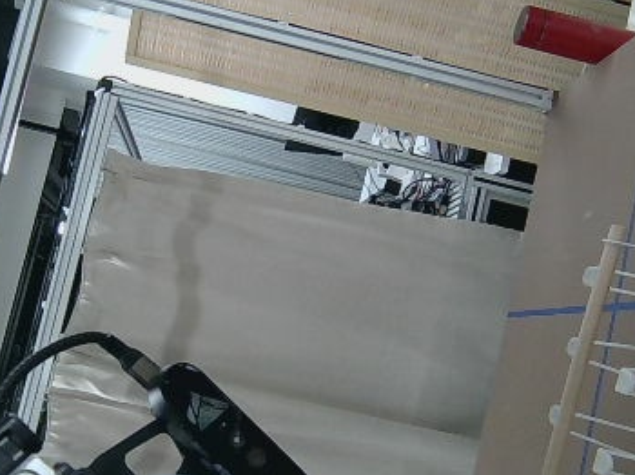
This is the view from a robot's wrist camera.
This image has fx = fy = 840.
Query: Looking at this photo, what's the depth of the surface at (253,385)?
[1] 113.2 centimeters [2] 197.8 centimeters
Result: 2
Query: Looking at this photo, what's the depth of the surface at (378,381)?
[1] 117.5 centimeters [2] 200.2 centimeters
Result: 2
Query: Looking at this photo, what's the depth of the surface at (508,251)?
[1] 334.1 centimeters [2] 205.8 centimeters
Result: 2
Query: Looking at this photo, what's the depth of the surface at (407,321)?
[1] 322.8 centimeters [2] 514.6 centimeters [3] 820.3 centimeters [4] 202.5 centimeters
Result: 4
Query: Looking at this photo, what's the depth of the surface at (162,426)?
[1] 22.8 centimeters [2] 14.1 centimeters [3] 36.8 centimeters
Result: 3
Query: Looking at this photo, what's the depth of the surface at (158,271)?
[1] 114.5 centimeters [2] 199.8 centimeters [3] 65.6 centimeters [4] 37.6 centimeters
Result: 2
